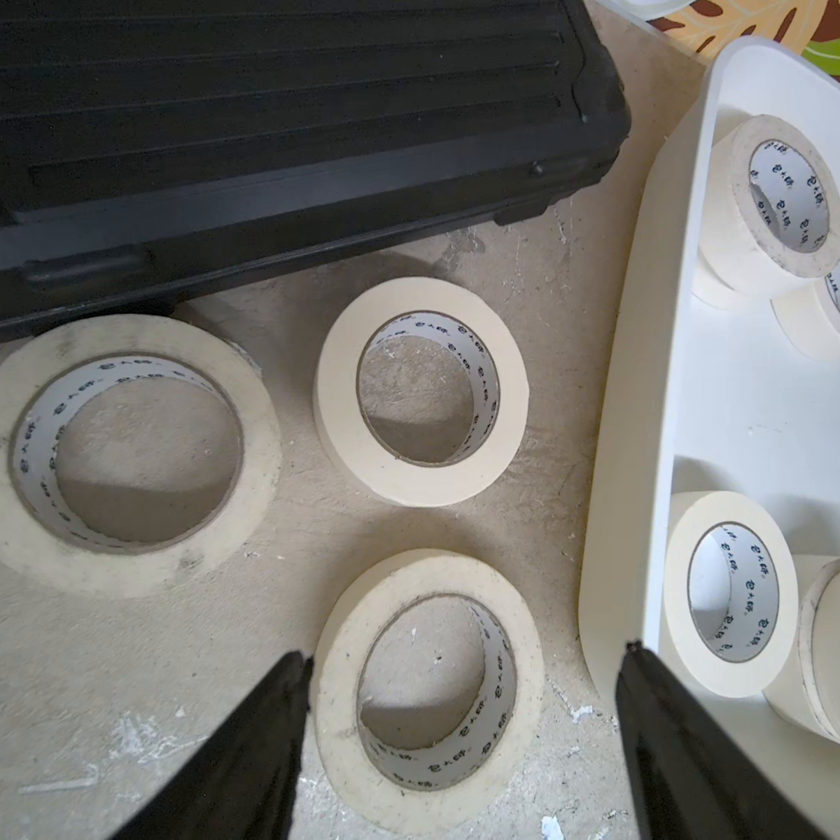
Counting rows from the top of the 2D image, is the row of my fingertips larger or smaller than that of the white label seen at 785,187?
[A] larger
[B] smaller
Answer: A
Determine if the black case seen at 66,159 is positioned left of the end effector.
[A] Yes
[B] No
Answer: A
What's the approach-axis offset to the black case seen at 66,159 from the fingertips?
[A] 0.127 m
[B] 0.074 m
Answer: A
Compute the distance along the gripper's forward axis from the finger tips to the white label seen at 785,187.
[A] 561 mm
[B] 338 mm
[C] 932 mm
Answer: B
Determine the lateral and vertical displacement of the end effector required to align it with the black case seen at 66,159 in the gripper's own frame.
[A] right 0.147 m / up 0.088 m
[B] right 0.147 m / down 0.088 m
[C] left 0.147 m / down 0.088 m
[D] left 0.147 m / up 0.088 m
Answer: D
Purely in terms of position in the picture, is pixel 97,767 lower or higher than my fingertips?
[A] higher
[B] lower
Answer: B
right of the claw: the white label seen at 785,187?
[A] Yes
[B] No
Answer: A
